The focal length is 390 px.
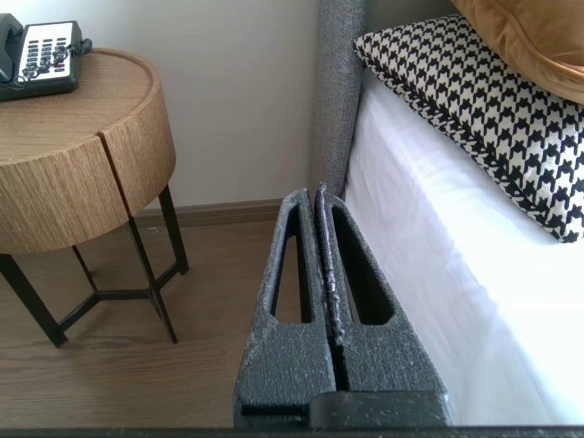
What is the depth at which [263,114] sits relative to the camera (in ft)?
3.43

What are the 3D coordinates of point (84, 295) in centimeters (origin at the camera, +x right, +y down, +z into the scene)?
(-56.3, 20.9, 105.5)

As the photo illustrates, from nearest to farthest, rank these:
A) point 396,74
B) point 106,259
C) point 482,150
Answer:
point 482,150 → point 396,74 → point 106,259

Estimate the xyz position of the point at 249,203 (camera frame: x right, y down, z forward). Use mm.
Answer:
(-136, -50, 1261)

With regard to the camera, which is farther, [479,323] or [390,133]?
[390,133]

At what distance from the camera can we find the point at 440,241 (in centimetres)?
45.1

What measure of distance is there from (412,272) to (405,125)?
21.6cm

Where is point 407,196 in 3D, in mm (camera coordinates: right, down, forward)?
(156, -30, 534)

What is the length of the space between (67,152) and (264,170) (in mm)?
713

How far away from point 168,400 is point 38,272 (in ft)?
1.85

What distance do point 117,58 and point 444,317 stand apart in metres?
0.69

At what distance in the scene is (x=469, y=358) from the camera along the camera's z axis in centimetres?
40.3

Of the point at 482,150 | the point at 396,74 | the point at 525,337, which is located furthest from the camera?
the point at 396,74

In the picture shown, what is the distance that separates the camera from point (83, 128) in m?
0.55

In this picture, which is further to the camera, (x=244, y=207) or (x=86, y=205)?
(x=244, y=207)

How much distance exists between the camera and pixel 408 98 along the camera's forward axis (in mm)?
537

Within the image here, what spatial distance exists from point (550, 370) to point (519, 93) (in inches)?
11.31

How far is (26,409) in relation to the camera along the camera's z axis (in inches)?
33.25

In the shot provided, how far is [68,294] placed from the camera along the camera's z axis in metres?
1.06

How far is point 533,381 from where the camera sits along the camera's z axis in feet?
1.05

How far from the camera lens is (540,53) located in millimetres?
346

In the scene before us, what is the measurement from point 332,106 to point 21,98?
51.8 cm

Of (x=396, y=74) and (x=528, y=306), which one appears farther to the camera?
(x=396, y=74)
